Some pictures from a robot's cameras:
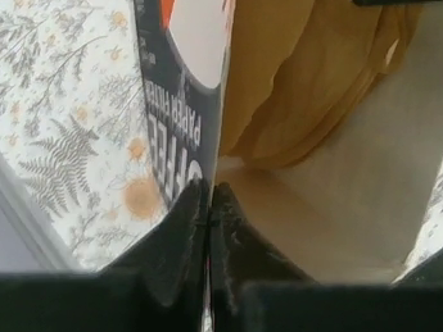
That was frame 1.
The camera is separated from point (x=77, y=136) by 579 mm.
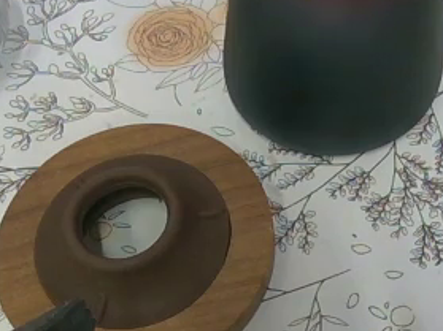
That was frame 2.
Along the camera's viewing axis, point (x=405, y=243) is 223 mm out.
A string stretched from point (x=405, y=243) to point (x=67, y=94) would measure 158 mm.
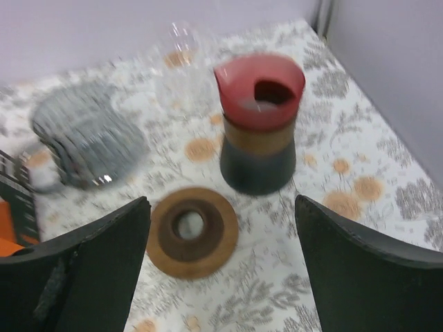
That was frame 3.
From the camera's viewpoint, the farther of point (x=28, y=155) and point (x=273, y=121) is point (x=28, y=155).
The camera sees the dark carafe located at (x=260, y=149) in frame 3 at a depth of 245 mm.
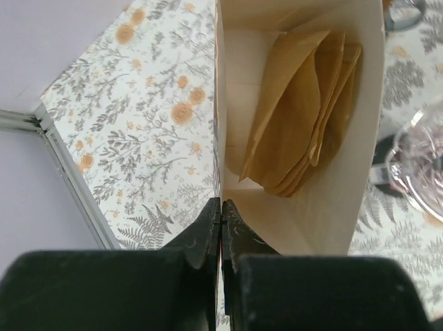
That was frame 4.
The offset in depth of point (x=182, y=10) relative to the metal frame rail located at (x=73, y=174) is -84 mm.
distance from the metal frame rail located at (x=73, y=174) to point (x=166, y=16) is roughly 361 mm
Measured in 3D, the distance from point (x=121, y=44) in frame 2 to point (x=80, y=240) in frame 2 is 110 mm.
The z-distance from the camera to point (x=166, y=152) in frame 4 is 501 mm.
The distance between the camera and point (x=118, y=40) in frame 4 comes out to 540 mm.
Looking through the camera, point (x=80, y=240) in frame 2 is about 220 mm away.
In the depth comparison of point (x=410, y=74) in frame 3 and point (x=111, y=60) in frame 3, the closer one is point (x=410, y=74) in frame 3.
